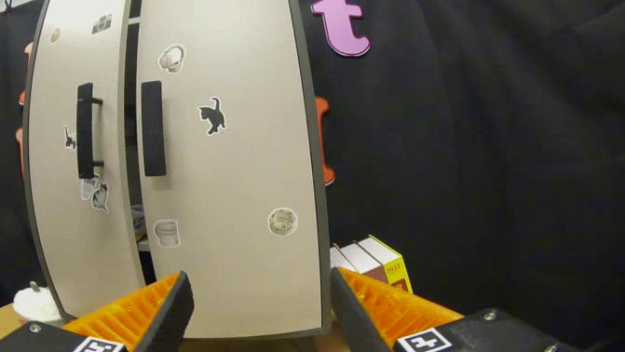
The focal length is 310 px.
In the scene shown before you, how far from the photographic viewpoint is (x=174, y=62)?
1.312 ft

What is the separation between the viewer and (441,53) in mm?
974

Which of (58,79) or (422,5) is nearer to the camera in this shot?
(58,79)

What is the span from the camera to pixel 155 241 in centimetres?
40.9

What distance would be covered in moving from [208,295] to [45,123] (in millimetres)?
442

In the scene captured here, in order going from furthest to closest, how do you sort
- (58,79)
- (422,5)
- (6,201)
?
(422,5) → (6,201) → (58,79)

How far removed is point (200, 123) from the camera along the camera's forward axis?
41.3cm

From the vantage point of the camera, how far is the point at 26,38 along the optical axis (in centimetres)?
64.0

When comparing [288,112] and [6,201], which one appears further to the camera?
[6,201]

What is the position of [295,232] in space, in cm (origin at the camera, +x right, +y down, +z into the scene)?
(-2.3, 10.0, 45.6)

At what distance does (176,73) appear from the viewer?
40.1 centimetres

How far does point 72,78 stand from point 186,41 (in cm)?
22.1

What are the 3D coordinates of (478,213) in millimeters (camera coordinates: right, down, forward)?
(561, 161, 891)

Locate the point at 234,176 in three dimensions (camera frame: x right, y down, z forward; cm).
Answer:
(-11.4, 0.2, 42.9)

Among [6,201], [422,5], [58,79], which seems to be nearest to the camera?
[58,79]

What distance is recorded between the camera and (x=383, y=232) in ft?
3.131

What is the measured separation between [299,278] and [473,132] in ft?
2.579

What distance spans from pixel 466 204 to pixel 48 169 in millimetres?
1138

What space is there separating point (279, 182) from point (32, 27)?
125.5cm

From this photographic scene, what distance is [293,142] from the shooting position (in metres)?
0.446

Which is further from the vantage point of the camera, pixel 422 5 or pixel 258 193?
pixel 422 5

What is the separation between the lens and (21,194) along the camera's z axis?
0.717 meters

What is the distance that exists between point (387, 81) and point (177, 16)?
740mm
